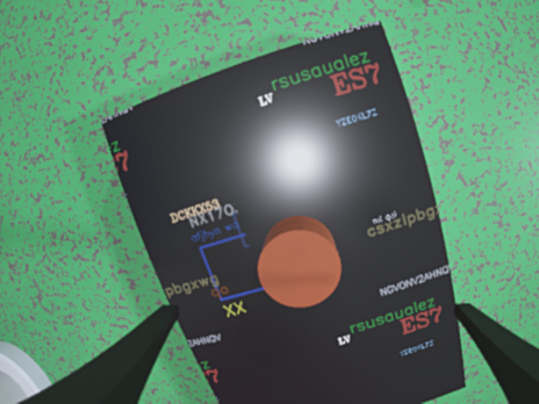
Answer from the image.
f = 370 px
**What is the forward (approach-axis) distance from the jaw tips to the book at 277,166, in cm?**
It's 6.3 centimeters.

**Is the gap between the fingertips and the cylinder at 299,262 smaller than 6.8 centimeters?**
Yes.

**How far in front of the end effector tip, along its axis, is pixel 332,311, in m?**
About 0.060 meters along the axis.

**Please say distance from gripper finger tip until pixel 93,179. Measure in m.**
About 0.173 meters from pixel 93,179.

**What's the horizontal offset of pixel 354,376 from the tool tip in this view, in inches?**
About 1.1 inches right.

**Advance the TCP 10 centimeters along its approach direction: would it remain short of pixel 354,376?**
No.

